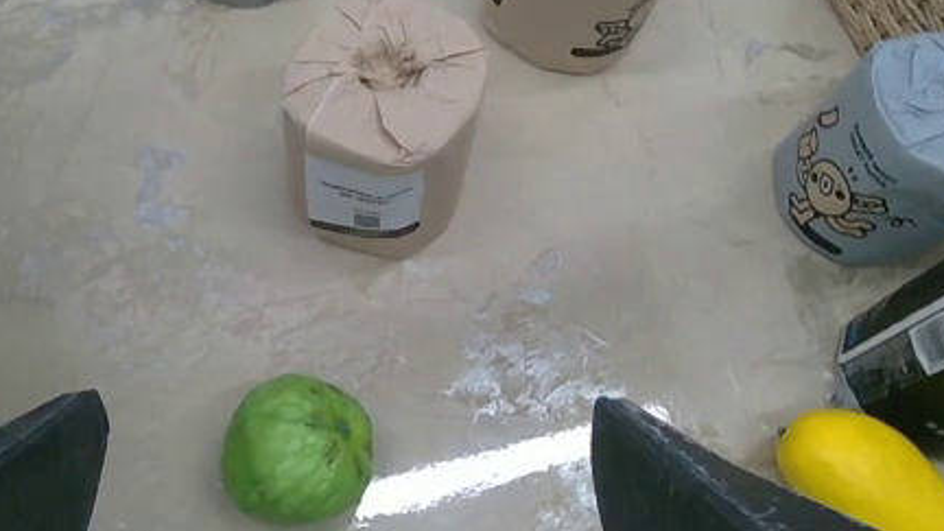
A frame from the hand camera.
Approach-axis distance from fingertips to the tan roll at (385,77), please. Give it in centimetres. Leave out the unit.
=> 29.1
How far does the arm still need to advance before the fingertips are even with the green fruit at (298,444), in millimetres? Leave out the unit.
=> 120
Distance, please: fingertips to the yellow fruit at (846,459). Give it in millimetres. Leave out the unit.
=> 376
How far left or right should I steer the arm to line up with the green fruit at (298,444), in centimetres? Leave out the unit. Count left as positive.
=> +3.3
